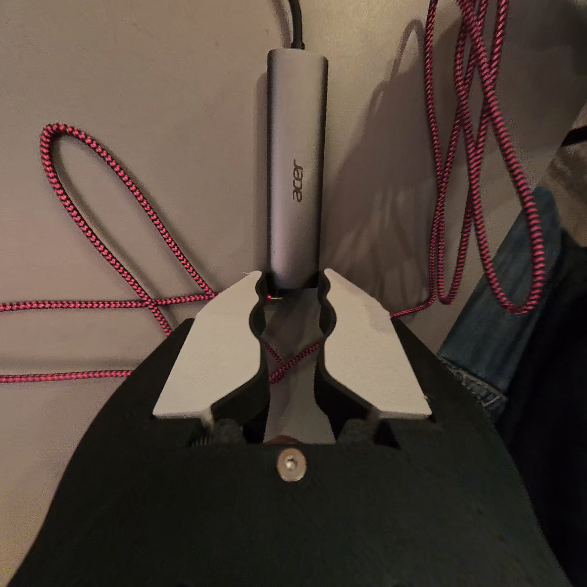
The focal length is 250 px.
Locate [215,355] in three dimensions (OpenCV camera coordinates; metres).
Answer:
(-0.024, 0.020, 0.077)

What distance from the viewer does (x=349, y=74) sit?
0.430ft

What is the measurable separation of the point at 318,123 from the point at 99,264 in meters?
0.130

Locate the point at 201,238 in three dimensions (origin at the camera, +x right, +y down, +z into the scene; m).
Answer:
(-0.050, -0.029, 0.132)

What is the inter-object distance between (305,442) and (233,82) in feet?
0.736

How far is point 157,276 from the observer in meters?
0.131

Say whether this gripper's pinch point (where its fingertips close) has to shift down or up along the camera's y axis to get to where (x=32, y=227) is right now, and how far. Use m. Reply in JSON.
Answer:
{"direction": "up", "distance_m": 0.020}

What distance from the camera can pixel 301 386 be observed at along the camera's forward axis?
0.558 ft

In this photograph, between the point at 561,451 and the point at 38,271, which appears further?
the point at 561,451

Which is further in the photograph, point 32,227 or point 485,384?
point 485,384

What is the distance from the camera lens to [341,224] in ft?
0.492

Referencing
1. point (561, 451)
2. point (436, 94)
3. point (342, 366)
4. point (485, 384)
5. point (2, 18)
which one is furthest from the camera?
point (485, 384)

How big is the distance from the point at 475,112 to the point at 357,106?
8.0 centimetres

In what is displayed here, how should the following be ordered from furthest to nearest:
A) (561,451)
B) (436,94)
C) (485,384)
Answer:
(485,384) > (561,451) > (436,94)

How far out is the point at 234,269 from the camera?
0.461ft

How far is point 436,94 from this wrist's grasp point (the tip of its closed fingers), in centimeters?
13.6

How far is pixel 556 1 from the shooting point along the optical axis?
0.149 meters

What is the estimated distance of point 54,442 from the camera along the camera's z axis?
138 mm

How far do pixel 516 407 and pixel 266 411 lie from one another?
21.0cm

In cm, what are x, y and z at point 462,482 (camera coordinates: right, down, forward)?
(3.4, 3.8, 4.9)

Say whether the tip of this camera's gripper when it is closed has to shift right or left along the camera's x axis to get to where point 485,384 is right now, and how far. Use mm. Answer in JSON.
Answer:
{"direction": "right", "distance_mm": 171}

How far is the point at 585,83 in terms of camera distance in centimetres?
16.8

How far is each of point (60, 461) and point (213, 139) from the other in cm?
19.7

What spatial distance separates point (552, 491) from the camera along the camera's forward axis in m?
0.172

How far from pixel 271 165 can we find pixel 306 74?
1.67 inches

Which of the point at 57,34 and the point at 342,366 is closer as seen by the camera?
the point at 342,366

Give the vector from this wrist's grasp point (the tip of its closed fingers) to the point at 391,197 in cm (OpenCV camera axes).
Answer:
(6.1, -4.9, 1.1)
